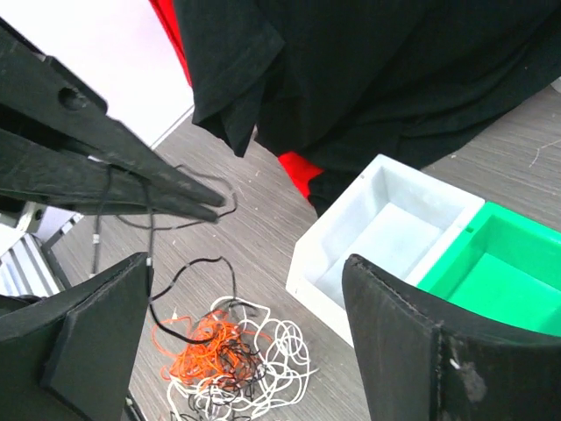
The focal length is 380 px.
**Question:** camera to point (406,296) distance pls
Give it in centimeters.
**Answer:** 9.9 cm

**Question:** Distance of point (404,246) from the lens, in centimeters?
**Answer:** 44.8 cm

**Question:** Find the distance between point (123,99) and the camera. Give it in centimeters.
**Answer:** 72.6 cm

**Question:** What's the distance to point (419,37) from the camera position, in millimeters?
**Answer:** 388 mm

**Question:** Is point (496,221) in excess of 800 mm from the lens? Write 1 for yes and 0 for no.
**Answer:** 0

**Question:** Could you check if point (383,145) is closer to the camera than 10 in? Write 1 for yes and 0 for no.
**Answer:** 0

